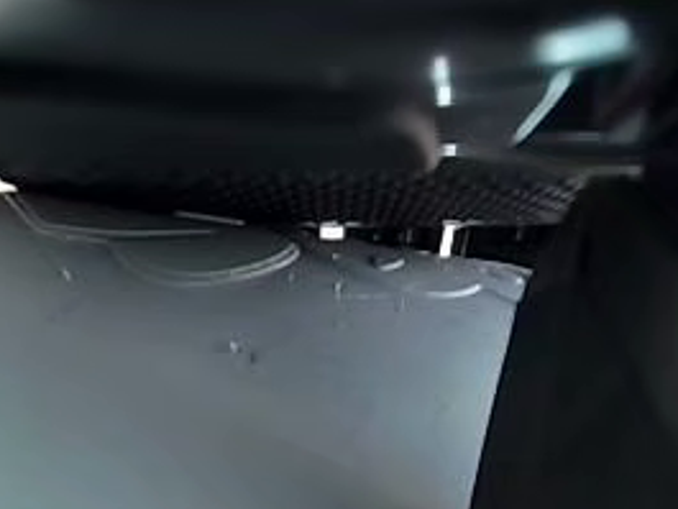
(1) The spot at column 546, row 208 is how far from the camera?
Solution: 7.0 centimeters
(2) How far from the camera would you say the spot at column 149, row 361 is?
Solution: 7.4 centimeters
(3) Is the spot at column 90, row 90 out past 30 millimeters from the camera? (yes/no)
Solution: yes
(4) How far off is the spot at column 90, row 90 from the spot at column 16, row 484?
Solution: 3.6 centimeters
